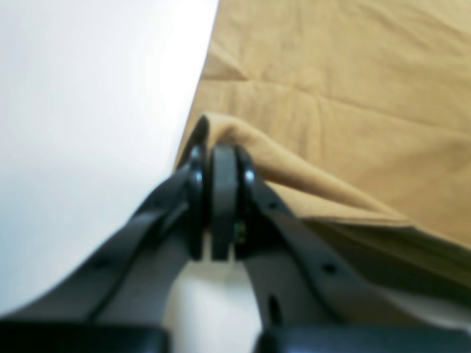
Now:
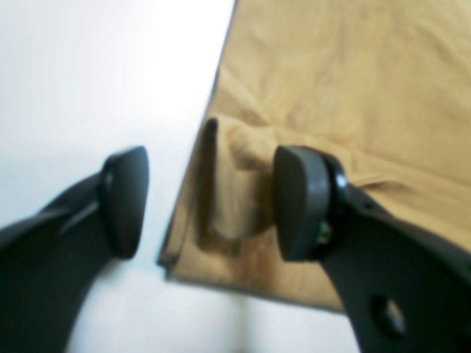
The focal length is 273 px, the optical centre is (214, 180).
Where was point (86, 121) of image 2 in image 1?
[118, 80]
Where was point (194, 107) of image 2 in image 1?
[193, 69]
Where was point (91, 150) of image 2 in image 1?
[121, 99]
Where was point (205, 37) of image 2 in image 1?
[199, 22]
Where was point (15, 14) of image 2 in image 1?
[75, 13]
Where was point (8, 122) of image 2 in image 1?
[68, 81]
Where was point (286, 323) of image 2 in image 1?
hidden
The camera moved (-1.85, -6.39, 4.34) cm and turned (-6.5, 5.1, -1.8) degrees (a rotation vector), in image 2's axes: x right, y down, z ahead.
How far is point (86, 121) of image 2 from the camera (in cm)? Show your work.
In image 1: (118, 80)
Lens distortion: small
Without the rotation = (118, 80) rotated by (6.5, -5.1, 1.8) degrees = (88, 35)
Shift in y = 35 − 121 = -86 px
Pixels from centre = 35 − 180 = -145 px
Depth = (focal length × move down − pixels from centre × move ahead) / shift = (273 × (-6.39) − (-145) × 4.34) / (-86) = (-1744.47 − (-629.3)) / (-86) = -1115.17 / (-86) = 13.0 cm
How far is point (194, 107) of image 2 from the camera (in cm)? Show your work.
In image 1: (193, 69)
Lens distortion: small
Without the rotation = (193, 69) rotated by (6.5, -5.1, 1.8) degrees = (171, 28)
Shift in y = 28 − 107 = -79 px
Pixels from centre = 28 − 180 = -152 px
Depth = (focal length × move down − pixels from centre × move ahead) / shift = (273 × (-6.39) − (-152) × 4.34) / (-79) = (-1744.47 − (-659.68)) / (-79) = -1084.79 / (-79) = 13.7 cm
